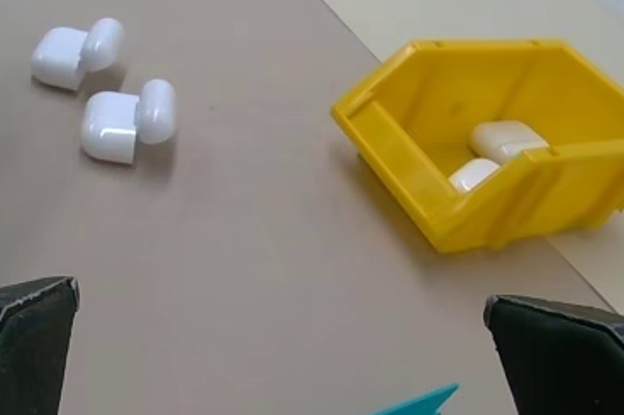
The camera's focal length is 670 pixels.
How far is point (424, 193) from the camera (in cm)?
35.4
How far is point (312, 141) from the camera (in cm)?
42.1
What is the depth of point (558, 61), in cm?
43.2
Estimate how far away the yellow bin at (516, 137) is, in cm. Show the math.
Real size ≈ 14.7 cm
Edges: (439, 41), (590, 228)
Size in the image = √((590 − 439)² + (228 − 41)²) = 240 px
Depth = focal length × real size / size in the image = 670 × 14.7 / 240 = 41.0 cm
